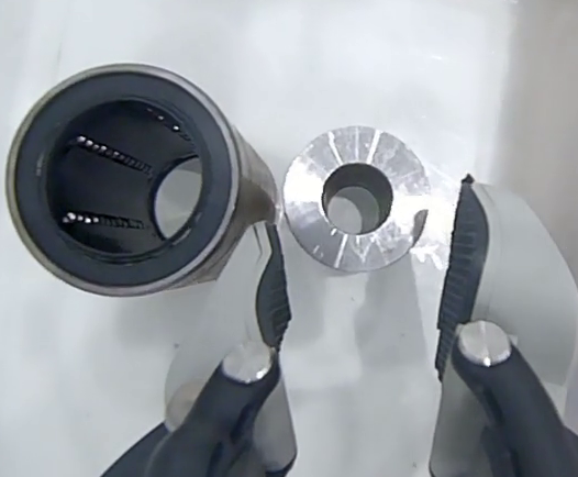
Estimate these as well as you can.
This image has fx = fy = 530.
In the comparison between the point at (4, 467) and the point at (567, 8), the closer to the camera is the point at (567, 8).
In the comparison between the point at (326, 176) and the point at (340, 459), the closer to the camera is the point at (326, 176).
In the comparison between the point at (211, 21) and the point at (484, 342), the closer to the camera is the point at (484, 342).
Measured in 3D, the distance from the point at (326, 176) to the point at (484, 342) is 3 inches.
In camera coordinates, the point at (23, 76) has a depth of 8 inches.
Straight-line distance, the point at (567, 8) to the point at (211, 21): 5 inches.
